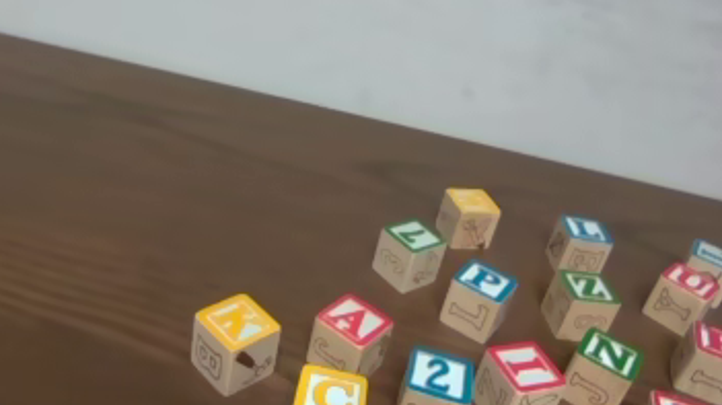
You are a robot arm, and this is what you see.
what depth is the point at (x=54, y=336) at Close to 315 mm.
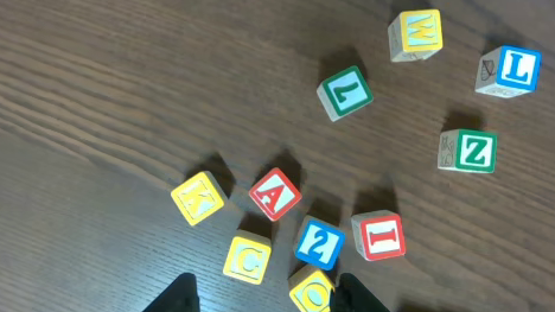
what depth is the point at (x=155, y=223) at Close to 311 mm.
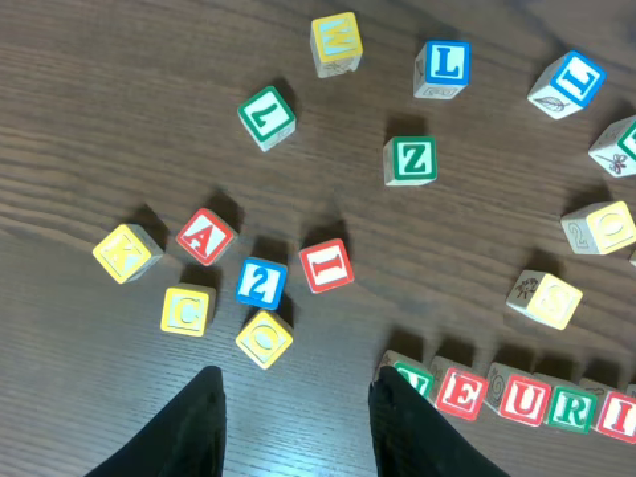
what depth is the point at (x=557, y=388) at Close to 304 mm.
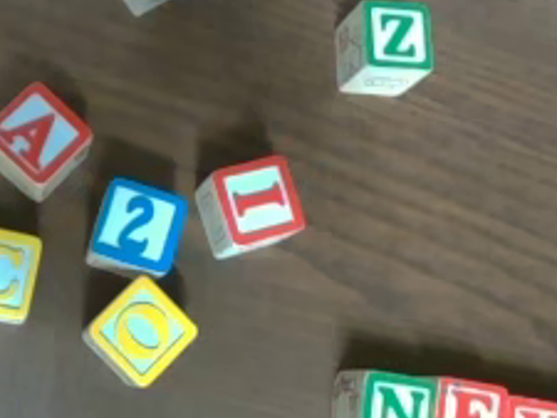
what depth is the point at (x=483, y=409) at Close to 319 mm.
